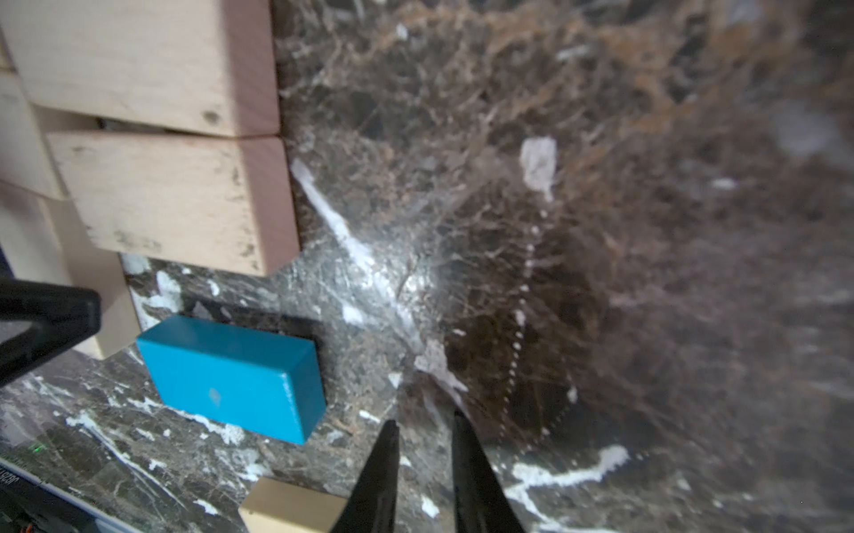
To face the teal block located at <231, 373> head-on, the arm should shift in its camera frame up.
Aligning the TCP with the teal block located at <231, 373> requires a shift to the left.
